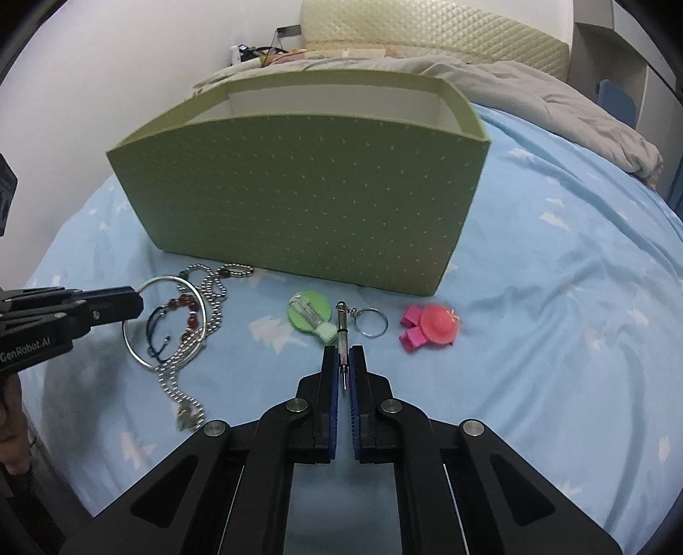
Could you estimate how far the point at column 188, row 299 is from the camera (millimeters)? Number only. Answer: 170
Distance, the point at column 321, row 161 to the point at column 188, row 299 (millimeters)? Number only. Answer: 136
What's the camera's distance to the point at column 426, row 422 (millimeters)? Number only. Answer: 68
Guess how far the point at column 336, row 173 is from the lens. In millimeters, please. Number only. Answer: 115
